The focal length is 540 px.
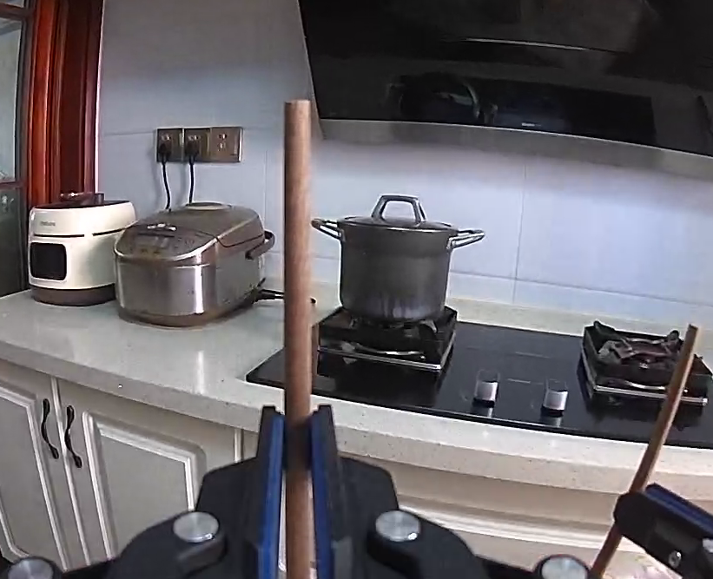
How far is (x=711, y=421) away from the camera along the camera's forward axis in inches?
26.36

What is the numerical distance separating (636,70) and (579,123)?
0.521 feet

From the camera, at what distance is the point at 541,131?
96.9 centimetres

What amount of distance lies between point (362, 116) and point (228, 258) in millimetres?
394

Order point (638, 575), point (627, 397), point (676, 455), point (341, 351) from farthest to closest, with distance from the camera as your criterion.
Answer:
point (341, 351) → point (627, 397) → point (676, 455) → point (638, 575)

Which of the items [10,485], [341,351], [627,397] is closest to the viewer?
[627,397]

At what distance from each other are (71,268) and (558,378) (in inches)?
38.77

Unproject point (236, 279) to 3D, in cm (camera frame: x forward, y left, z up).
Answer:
(106.8, 24.2, 2.1)

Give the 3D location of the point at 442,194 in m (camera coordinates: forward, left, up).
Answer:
(1.159, -0.191, 0.207)

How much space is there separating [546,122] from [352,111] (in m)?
0.391

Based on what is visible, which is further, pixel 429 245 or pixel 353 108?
pixel 353 108

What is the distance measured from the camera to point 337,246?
1254 millimetres

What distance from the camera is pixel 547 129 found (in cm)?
96.4

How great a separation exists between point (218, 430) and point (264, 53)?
2.964 ft

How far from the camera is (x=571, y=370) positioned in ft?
2.880

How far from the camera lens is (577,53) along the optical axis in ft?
2.762

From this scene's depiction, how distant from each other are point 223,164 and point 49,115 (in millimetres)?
568

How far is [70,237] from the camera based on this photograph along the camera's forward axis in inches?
40.45

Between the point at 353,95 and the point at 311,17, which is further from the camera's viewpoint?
the point at 353,95

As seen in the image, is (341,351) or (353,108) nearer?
(341,351)

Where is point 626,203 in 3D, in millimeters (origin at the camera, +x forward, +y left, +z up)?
(1049, -589, 184)

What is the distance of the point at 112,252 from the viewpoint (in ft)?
3.547

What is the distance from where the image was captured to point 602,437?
0.646 m
